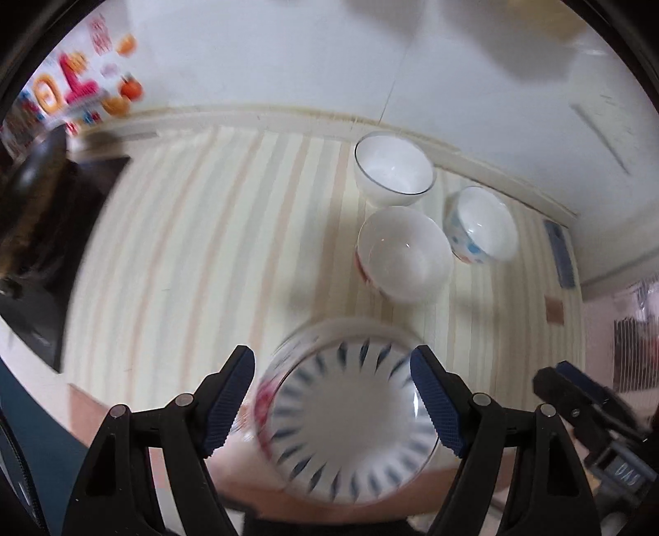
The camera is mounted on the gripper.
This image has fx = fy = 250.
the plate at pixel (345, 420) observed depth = 23 centimetres
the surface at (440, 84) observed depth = 26 centimetres
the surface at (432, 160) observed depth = 39 centimetres
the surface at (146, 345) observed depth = 23 centimetres
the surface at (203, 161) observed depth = 32 centimetres
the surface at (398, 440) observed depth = 22 centimetres
